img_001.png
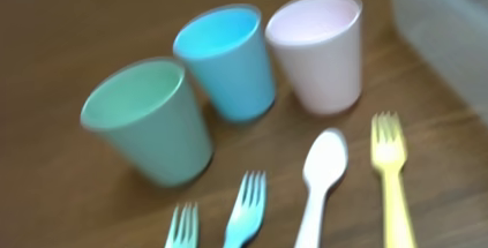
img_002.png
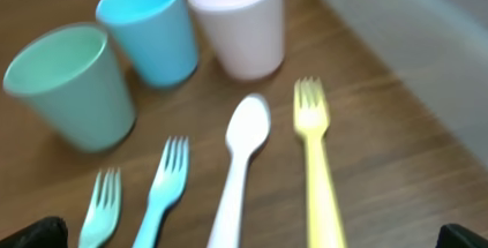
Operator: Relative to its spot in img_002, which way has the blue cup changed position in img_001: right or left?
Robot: right
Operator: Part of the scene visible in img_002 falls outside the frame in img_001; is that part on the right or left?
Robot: right
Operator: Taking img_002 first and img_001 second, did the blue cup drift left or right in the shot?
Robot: right
